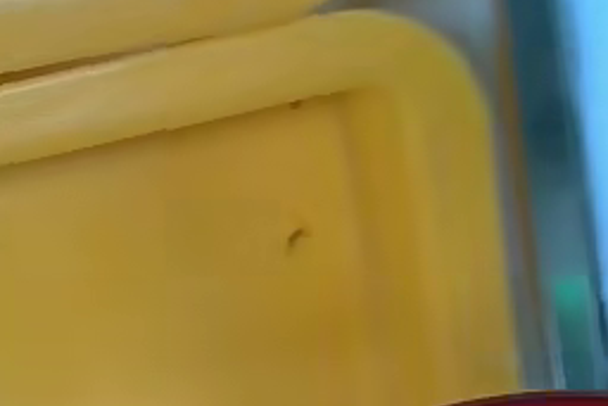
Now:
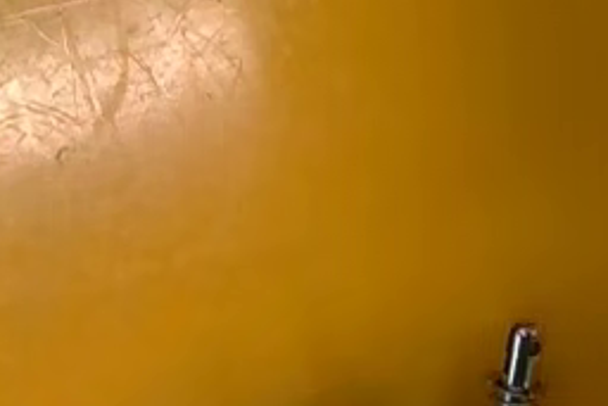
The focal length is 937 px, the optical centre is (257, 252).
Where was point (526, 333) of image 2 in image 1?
out of view
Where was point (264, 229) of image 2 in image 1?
out of view
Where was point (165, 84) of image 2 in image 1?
out of view
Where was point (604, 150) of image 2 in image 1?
out of view
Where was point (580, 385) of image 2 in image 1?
out of view
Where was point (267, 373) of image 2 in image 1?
out of view
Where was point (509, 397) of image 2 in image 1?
out of view
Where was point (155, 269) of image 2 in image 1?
out of view
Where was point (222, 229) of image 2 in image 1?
out of view
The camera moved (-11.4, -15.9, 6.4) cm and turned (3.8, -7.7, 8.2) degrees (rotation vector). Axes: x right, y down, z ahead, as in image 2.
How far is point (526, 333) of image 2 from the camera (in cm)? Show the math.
In image 1: out of view, so can't triangulate
Depth by eye ≈ 14.4 cm
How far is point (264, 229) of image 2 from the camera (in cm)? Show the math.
In image 1: out of view, so can't triangulate
Depth by eye ≈ 14.7 cm
